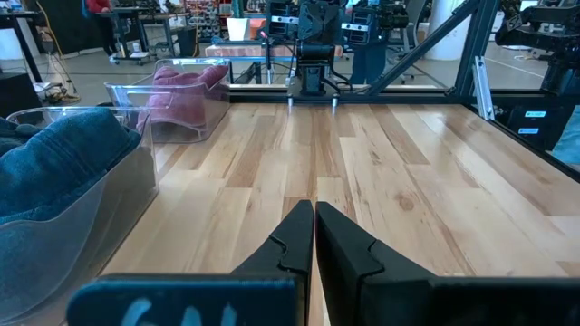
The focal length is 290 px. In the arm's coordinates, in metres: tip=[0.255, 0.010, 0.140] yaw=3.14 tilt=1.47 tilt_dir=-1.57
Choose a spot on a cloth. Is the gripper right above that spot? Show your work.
Cloth: at (53, 167)
Spot straight below the gripper: below the picture
Offset right in the picture ≈ -0.207 m
Offset up in the picture ≈ 0.124 m
Picture right, in the arm's axes = (cos(yaw), sin(yaw)) = (cos(3.14), sin(3.14)) = (-1.000, 0.002)
Picture up, in the arm's axes = (-sin(yaw), cos(yaw)) = (-0.002, -1.000)
Move = offset right × picture right + offset up × picture up = -0.207 × (-1.000, 0.002) + 0.124 × (-0.002, -1.000) = (0.207, -0.124) m
New position = tip + move = (0.255, 0.010) + (0.207, -0.124) = (0.462, -0.114) m
Distance to move = √(0.207² + (-0.124)²) = 0.241 m
Lined up (within 0.02 m)? 0.241 ≥ 0.02, so no
